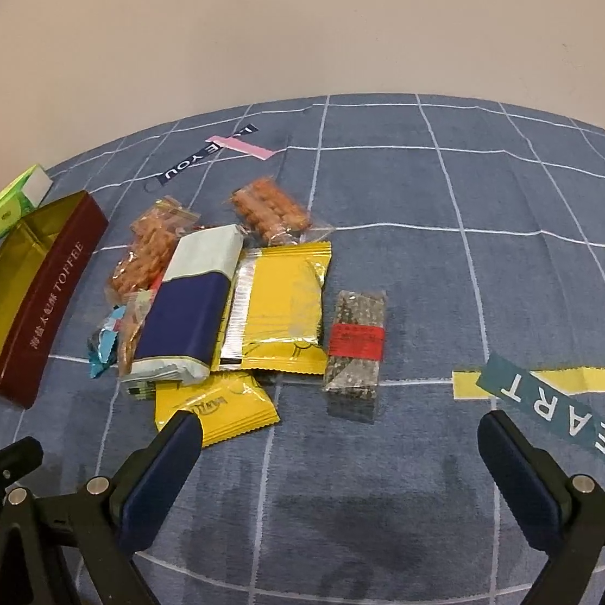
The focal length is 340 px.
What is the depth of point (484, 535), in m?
0.136
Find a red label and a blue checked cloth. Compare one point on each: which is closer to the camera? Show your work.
Red label: pixel (354, 341), depth ~ 16.7 cm
Blue checked cloth: pixel (514, 233), depth ~ 24.1 cm
Compare the depths: 16.7 < 24.1
Answer: red label
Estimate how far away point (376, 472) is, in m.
0.162
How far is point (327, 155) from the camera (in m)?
0.317
